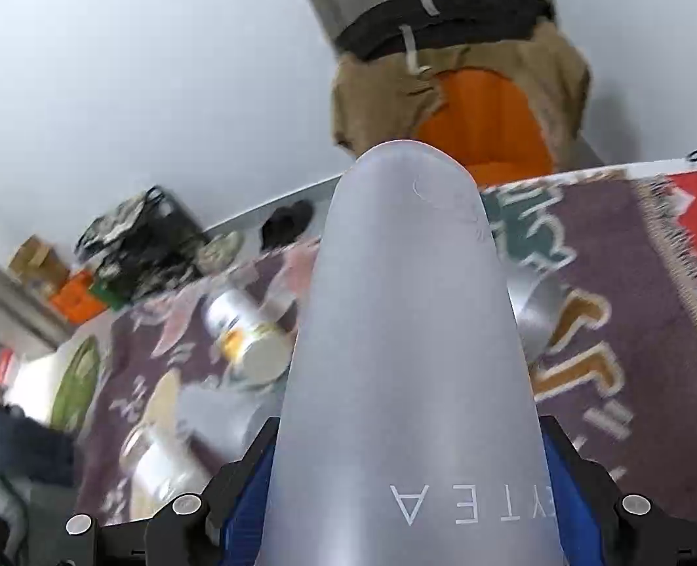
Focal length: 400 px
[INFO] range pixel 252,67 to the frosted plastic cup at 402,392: 1.688 meters
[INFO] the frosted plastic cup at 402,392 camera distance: 0.086 meters
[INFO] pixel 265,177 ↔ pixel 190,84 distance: 0.592 meters
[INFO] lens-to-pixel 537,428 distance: 0.087 meters
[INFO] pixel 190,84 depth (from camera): 1.477 meters
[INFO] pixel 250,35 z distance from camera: 1.344 meters
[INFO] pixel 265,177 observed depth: 1.868 meters
